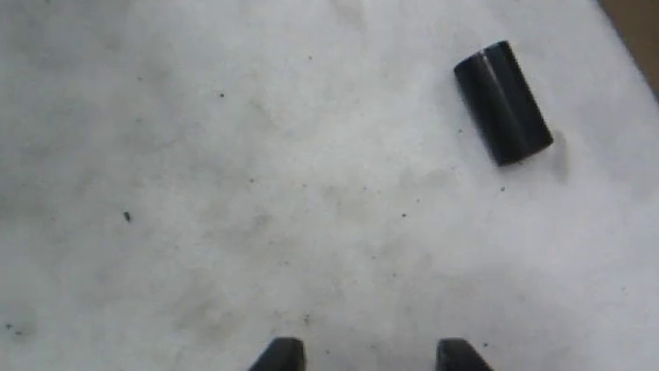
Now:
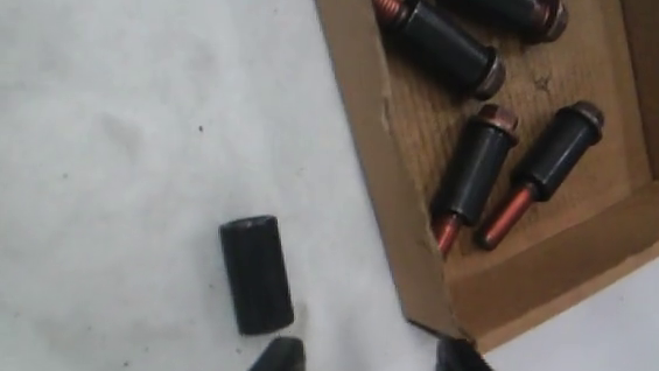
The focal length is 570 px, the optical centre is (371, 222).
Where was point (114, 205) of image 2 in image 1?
[357, 75]
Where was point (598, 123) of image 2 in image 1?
out of view
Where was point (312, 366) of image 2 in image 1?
[581, 193]
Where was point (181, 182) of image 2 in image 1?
[407, 38]
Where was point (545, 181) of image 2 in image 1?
out of view
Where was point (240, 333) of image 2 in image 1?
[498, 170]
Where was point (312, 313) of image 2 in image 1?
[567, 138]
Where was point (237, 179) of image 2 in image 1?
[457, 20]
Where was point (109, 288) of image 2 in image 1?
[372, 151]
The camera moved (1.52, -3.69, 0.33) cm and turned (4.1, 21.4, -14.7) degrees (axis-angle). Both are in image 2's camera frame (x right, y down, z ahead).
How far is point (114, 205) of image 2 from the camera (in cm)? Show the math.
In image 1: (357, 75)
Lens distortion: small
Corrected for the turn = (357, 75) rotated by (-4.1, -21.4, 14.7) degrees = (172, 82)
Parallax in y = 82 - 205 = -123 px
Pixels from centre = 82 - 222 = -140 px
Depth = (focal length · move down - pixels from centre · move ahead) / parallax = (570 · (-3.69) - (-140) · 0.33) / (-123) = (-2103.3 - (-46.2)) / (-123) = -2057.1 / (-123) = 16.7 cm
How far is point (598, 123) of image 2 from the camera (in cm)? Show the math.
In image 1: out of view, so can't triangulate
Depth by eye ≈ 22.8 cm
